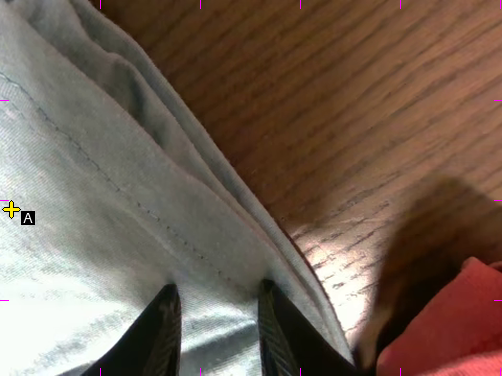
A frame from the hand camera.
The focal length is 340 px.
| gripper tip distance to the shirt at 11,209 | 6.2 centimetres |
